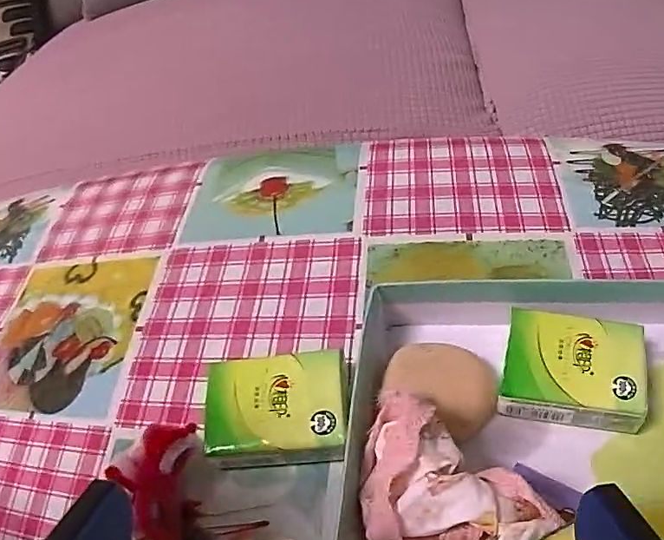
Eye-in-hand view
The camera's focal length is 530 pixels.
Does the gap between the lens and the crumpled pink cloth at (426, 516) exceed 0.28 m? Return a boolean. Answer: false
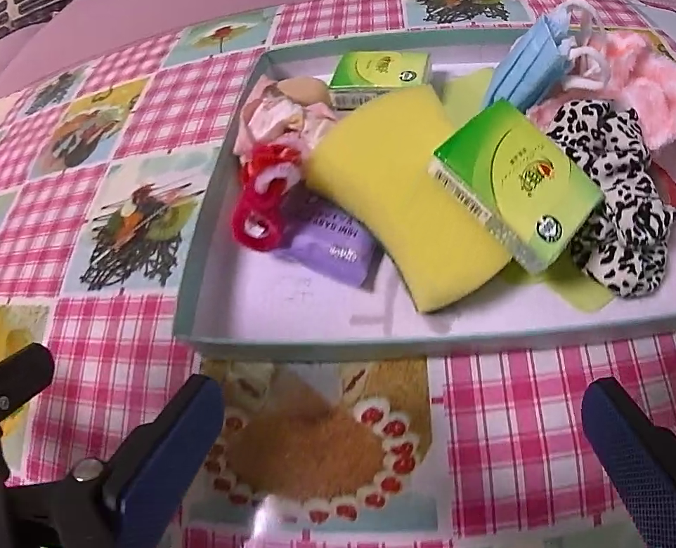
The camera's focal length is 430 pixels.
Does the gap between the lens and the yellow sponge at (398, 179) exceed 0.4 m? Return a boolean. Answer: false
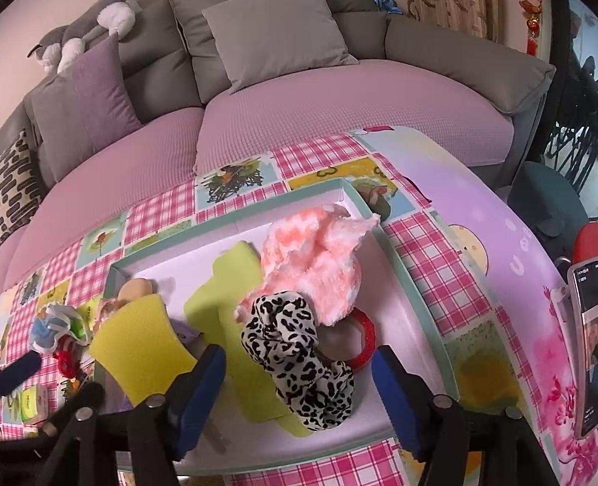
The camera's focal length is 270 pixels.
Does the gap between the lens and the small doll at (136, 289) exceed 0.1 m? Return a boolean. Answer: true
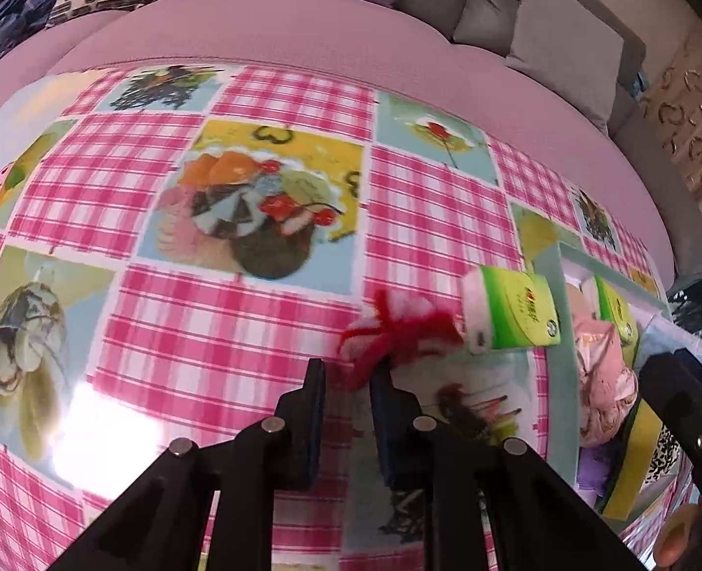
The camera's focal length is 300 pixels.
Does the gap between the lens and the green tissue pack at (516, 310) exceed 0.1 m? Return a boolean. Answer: true
